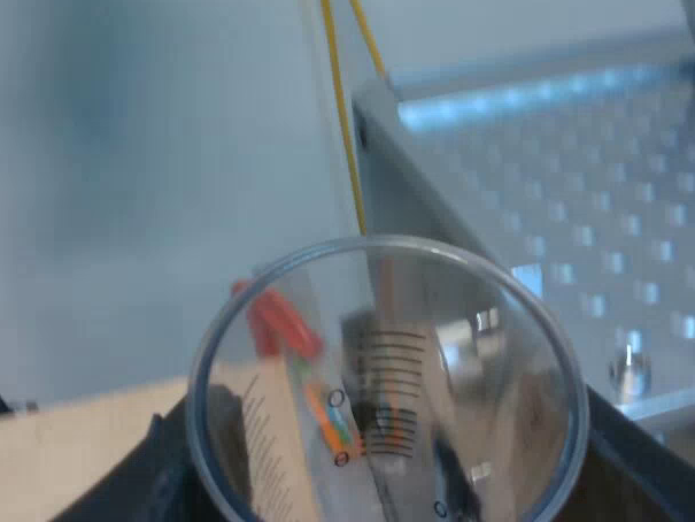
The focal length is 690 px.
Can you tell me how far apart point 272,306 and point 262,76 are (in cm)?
100.8

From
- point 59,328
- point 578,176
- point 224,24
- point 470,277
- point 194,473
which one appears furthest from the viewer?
point 59,328

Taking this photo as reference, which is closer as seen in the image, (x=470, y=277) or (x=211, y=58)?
(x=470, y=277)

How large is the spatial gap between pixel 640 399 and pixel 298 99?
3.233ft

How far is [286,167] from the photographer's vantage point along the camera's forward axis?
115.8 cm

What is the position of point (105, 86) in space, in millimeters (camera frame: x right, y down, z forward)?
(-353, -253, 1036)

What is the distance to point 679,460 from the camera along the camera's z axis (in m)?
0.083

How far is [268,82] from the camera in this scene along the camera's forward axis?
1.080m

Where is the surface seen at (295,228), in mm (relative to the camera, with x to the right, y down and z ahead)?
(-90, -57, 1220)

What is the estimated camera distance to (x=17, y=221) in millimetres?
1111

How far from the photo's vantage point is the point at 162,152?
3.617 feet

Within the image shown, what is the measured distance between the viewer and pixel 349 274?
0.387ft

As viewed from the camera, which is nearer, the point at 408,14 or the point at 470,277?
the point at 470,277

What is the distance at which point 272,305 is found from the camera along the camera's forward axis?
114mm

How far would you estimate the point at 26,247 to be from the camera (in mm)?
1136

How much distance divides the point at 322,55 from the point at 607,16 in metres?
0.419

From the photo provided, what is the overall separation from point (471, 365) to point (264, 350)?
35 mm

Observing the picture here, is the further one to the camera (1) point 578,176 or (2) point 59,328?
(2) point 59,328

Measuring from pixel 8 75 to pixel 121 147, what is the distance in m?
0.177

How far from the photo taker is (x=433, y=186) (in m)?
0.272

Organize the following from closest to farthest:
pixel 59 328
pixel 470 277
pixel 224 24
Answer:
pixel 470 277
pixel 224 24
pixel 59 328

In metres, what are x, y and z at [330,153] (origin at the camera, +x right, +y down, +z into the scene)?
(-0.028, -0.178, 1.161)

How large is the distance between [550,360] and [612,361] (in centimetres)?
9.7
